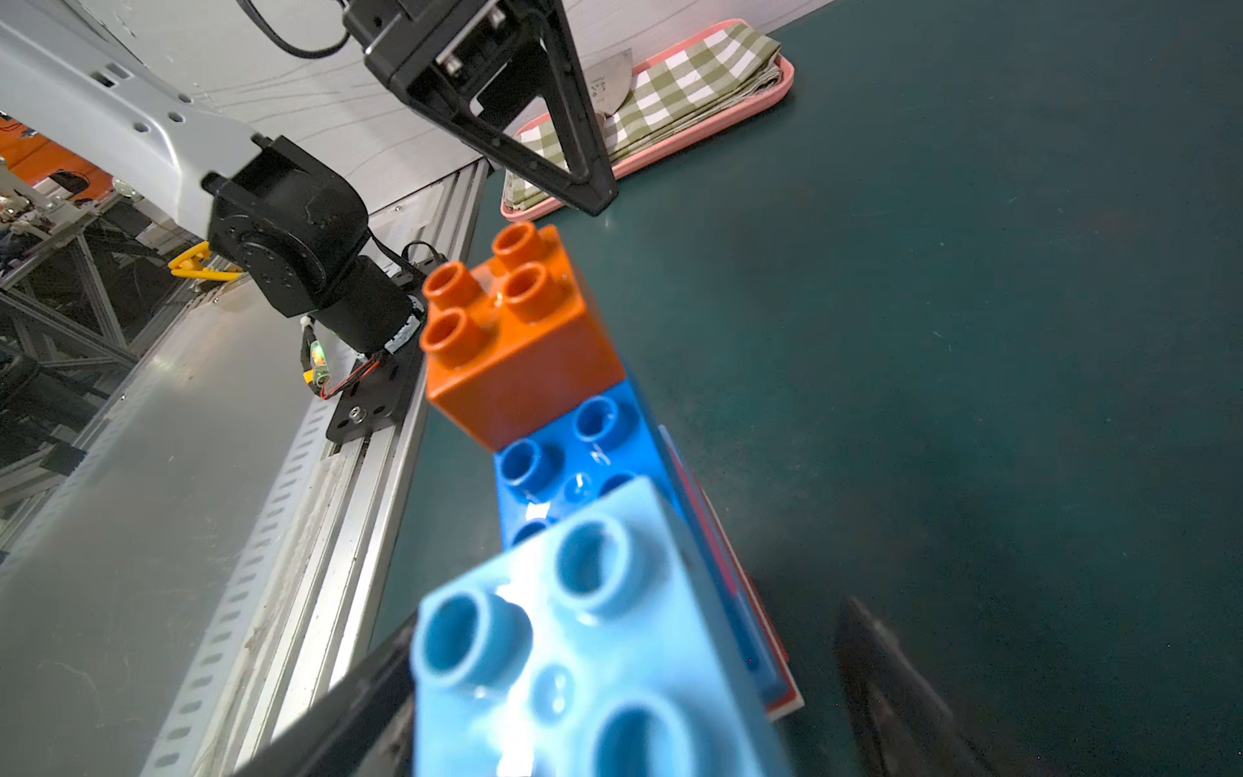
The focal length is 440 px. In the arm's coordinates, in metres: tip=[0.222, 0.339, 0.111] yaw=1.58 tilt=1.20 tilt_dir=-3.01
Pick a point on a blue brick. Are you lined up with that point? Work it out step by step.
Blue brick: pixel (571, 446)
Where the gripper would land if lowered vertically: (627, 632)
Error right in the picture: about 0.001 m
Error up in the picture: about 0.021 m
Picture right, in the arm's axes = (cos(yaw), sin(yaw)) = (cos(1.58), sin(1.58)) = (-0.009, 1.000)
Picture up, in the arm's axes = (-sin(yaw), cos(yaw)) = (-1.000, -0.009)
Move = error right * picture right + error up * picture up = 0.001 * (-0.009, 1.000) + 0.021 * (-1.000, -0.009) = (-0.021, 0.001) m
New position = tip + move = (0.222, 0.339) + (-0.021, 0.001) = (0.201, 0.340) m
Distance to move = sqrt((-0.021)^2 + 0.001^2) = 0.021 m
Lined up (within 0.02 m)? 0.021 >= 0.02, so no
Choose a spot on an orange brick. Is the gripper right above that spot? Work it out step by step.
Orange brick: pixel (515, 341)
Where the gripper would land if lowered vertically: (627, 632)
Error right in the picture: about -0.003 m
Error up in the picture: about 0.031 m
Picture right, in the arm's axes = (cos(yaw), sin(yaw)) = (cos(1.58), sin(1.58)) = (-0.009, 1.000)
Picture up, in the arm's axes = (-sin(yaw), cos(yaw)) = (-1.000, -0.009)
Move = error right * picture right + error up * picture up = -0.003 * (-0.009, 1.000) + 0.031 * (-1.000, -0.009) = (-0.031, -0.003) m
New position = tip + move = (0.222, 0.339) + (-0.031, -0.003) = (0.191, 0.336) m
Distance to move = sqrt((-0.031)^2 + (-0.003)^2) = 0.031 m
Lined up (within 0.02 m)? 0.031 >= 0.02, so no
